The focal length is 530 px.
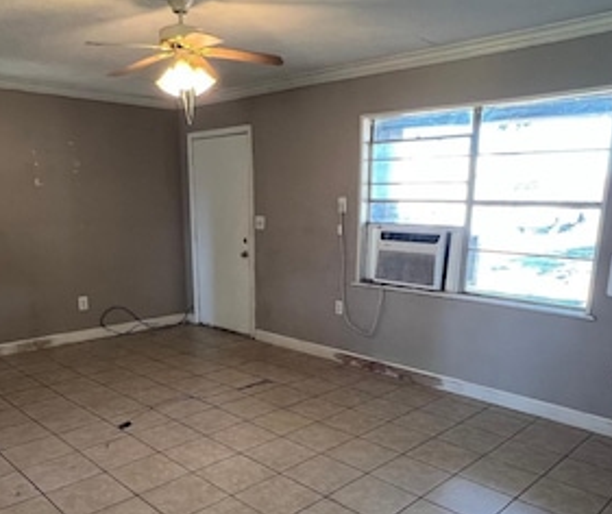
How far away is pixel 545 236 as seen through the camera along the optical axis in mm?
3510

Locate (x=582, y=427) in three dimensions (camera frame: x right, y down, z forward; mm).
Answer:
(1732, 1098, 3297)

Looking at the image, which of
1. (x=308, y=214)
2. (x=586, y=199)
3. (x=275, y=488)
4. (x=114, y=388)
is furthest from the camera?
(x=308, y=214)

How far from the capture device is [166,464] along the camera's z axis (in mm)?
2834

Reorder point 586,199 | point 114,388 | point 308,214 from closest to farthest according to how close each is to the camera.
point 586,199 → point 114,388 → point 308,214

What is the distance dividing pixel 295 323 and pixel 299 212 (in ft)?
3.37

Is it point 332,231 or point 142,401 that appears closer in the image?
point 142,401

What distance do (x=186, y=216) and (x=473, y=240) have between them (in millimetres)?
3323

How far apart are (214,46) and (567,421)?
9.95 ft

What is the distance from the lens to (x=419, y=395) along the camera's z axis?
3.88 m

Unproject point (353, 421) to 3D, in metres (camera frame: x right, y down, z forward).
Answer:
(0.31, 1.11, 3.43)

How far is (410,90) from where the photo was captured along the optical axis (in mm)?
4031

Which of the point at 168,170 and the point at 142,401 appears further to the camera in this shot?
the point at 168,170

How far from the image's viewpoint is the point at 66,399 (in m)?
3.76

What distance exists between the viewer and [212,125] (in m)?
5.53

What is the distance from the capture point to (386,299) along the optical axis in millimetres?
4277

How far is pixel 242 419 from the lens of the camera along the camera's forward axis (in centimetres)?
346

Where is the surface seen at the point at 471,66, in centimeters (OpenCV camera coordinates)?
(106, -119, 373)

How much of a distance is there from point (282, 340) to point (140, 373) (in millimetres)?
1393

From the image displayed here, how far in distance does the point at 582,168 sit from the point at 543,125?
0.38 m

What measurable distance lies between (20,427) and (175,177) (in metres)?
3.33

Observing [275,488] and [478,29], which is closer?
[275,488]

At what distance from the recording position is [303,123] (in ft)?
15.4
